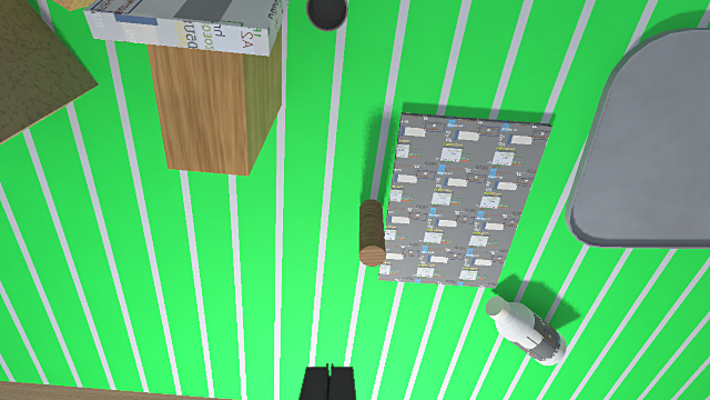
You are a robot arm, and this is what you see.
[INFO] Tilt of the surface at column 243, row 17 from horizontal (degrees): 77
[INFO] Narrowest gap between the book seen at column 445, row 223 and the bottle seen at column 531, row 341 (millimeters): 11
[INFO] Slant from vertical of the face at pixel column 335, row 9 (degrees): 89
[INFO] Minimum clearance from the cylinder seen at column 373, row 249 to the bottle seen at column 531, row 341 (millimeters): 205
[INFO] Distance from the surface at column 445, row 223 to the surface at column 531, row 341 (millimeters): 213
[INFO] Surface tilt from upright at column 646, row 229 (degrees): 90
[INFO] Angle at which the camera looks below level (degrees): 57
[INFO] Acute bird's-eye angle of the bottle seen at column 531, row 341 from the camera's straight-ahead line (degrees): 50
